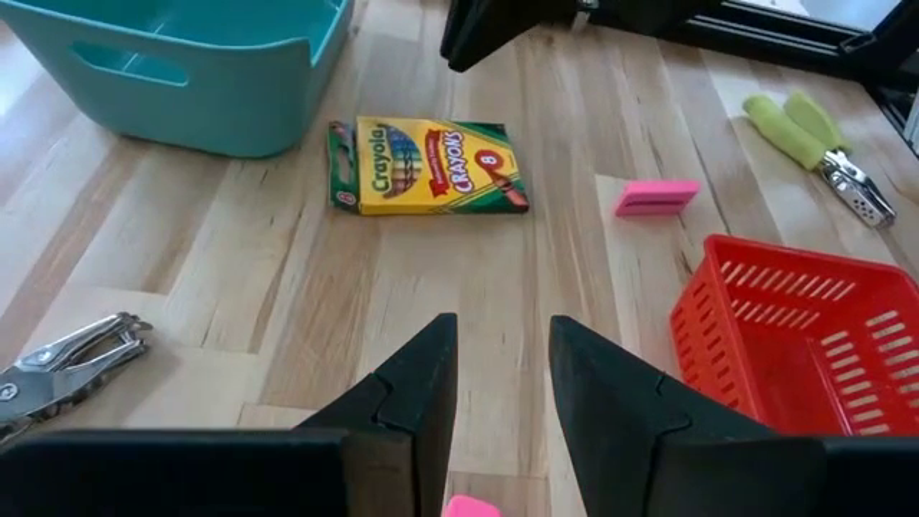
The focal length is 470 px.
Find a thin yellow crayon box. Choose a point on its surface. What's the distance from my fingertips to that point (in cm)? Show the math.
Where the fingertips would meet: at (506, 343), depth ≈ 11.0 cm
Thin yellow crayon box: at (412, 165), depth ≈ 30.3 cm
Ahead = object depth - fingertip depth = 30.3 - 11.0 = 19.3 cm
Right of the fingertips ≈ -4.3 cm
Down from the fingertips ≈ -8.2 cm
Total distance = √(ahead² + right² + down²) = √(19.3² + (-4.3)² + (-8.2)²) = 21.4 cm
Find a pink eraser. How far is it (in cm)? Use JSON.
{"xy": [652, 198], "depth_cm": 31.9}
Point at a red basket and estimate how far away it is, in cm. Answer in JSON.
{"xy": [796, 320], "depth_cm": 27.8}
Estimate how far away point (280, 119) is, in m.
0.276
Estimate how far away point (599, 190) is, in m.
0.340
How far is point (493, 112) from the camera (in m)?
0.369
